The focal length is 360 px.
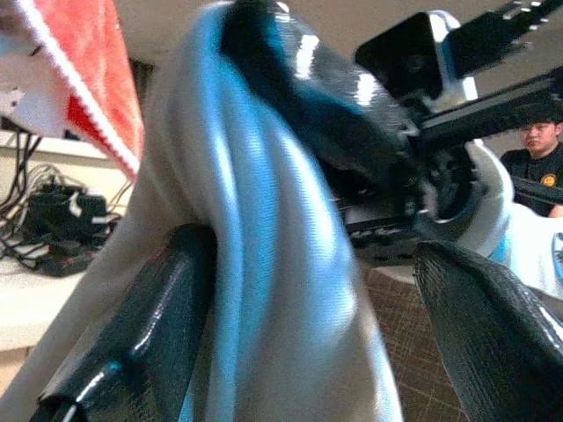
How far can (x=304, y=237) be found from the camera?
86 mm

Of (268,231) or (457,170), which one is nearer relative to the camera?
(268,231)

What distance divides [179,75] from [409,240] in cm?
9.1

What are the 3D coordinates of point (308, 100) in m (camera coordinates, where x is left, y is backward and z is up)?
(-0.006, -0.091, 0.028)

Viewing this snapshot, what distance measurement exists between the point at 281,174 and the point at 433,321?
0.178 feet

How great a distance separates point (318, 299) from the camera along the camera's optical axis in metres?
0.085

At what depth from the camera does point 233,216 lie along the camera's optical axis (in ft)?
0.272

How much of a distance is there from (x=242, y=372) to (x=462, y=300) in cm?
5.3

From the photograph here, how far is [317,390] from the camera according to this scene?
84mm

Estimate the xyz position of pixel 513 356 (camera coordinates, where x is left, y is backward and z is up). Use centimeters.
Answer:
(-3.9, -6.0, -2.5)

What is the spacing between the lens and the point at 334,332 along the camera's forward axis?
0.085 metres

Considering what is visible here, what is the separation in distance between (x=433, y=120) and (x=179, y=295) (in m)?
0.094

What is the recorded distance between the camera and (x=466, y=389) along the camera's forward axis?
0.075m

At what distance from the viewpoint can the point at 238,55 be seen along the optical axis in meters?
0.091

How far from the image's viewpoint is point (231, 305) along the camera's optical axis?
0.082 meters

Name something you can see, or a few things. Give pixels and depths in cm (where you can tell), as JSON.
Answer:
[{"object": "person", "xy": [537, 149]}, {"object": "hanging garment", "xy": [281, 290], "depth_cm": 8.5}]

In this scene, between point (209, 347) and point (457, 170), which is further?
point (457, 170)
